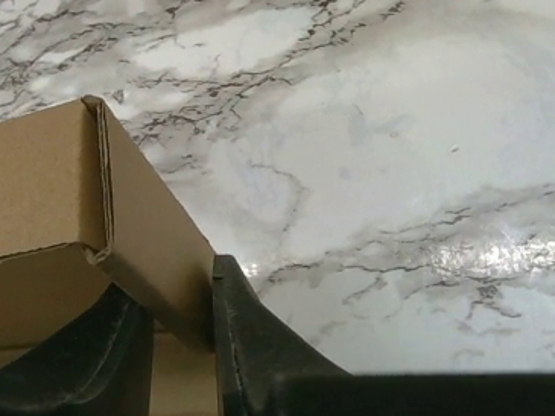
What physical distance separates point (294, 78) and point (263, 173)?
1.55 inches

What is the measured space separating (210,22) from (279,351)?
185 millimetres

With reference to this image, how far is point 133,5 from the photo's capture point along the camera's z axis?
0.253m

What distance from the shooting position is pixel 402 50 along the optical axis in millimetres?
226

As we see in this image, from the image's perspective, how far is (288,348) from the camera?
91 mm

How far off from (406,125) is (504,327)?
7.5cm

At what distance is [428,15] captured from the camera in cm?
22.7

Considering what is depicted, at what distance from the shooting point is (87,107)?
10.7 centimetres

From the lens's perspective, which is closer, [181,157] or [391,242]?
[391,242]

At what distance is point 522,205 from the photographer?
0.678 ft

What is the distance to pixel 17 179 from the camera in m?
0.104

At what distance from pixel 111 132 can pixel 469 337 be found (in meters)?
0.142

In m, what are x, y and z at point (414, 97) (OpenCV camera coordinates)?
(0.049, -0.040, 0.221)

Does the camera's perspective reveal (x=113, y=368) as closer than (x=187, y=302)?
Yes

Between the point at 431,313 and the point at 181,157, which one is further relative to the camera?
the point at 181,157

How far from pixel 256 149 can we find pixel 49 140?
0.421ft

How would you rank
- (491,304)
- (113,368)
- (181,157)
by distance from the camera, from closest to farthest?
(113,368) → (491,304) → (181,157)

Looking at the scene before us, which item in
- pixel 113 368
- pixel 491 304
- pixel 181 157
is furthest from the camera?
pixel 181 157

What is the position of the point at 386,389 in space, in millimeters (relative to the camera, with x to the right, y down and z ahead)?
(6, 10, 35)

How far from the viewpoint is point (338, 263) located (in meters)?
0.214

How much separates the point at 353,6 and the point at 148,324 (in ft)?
0.533

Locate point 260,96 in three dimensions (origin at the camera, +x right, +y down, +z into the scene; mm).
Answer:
(-7, -44, 233)

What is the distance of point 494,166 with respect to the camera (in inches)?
8.31
